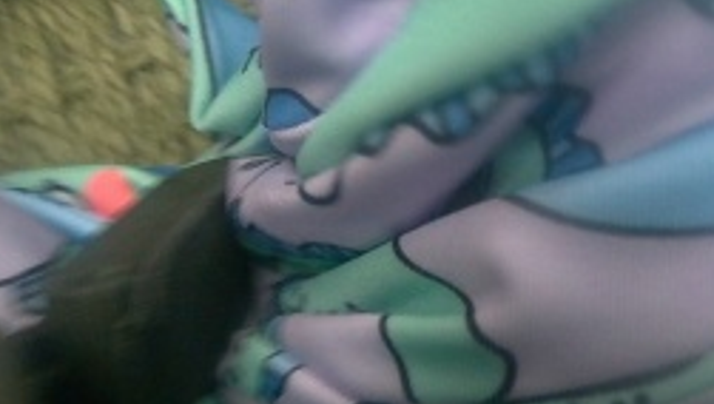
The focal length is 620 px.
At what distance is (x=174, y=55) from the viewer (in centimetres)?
12.0

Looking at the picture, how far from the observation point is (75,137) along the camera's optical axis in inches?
4.80

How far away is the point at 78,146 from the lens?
0.122 meters

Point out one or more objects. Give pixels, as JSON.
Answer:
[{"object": "folds", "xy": [578, 194]}]

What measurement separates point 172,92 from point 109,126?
0.014m

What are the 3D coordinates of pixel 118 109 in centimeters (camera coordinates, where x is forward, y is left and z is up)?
(12.1, 4.4, 1.7)

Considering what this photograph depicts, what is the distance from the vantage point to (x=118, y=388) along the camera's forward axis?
0.219 feet

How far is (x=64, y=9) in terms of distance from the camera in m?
0.127

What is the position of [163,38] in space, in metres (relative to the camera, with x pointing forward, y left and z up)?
(0.123, 0.036, 0.031)

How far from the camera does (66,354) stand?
6.5 cm

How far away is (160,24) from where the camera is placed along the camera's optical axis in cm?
12.3

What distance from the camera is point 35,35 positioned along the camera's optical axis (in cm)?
12.7
